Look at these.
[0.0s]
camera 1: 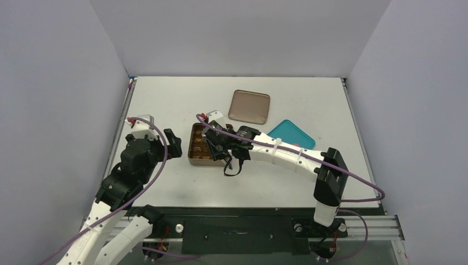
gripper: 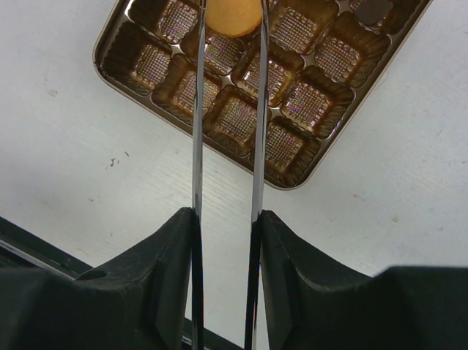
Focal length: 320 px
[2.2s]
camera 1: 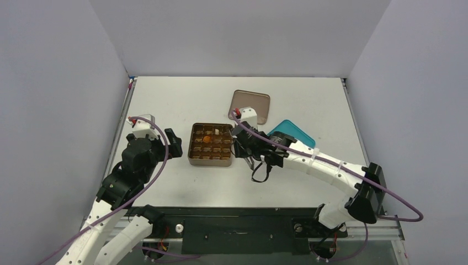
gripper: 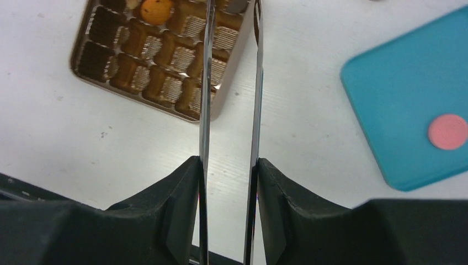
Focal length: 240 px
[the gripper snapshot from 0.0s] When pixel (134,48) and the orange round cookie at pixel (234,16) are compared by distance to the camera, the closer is the orange round cookie at pixel (234,16).
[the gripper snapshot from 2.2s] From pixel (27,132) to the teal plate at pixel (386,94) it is 50.6 centimeters.
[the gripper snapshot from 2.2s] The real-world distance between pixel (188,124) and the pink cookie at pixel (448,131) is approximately 33.1 centimeters.
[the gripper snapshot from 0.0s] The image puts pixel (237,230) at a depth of 30.4 centimeters.
